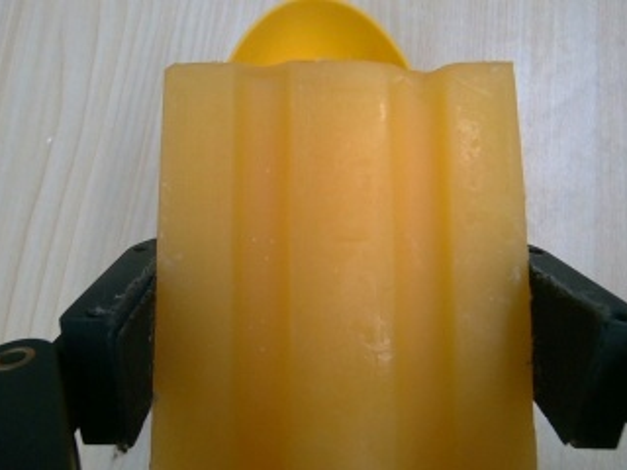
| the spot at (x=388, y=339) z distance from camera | 0.074 m |
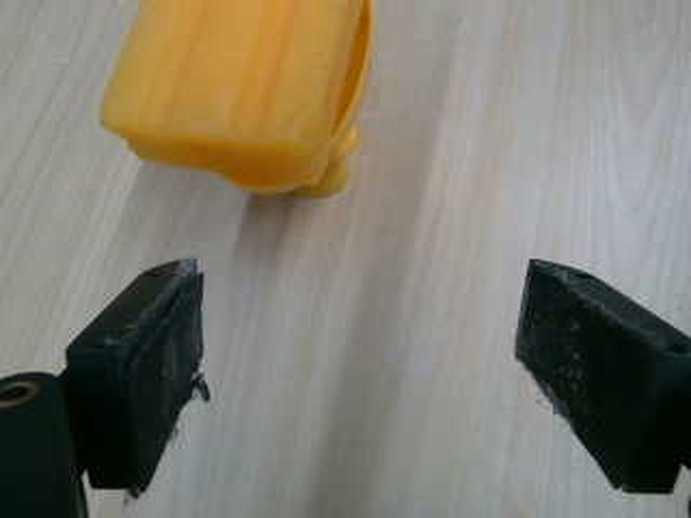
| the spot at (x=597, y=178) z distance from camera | 0.212 m |
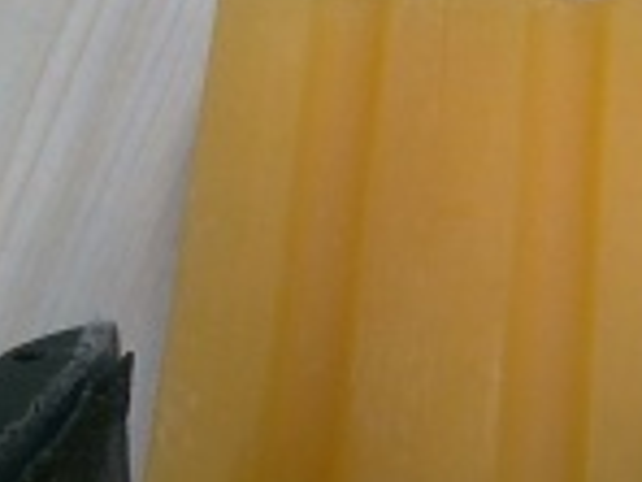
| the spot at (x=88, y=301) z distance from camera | 0.164 m |
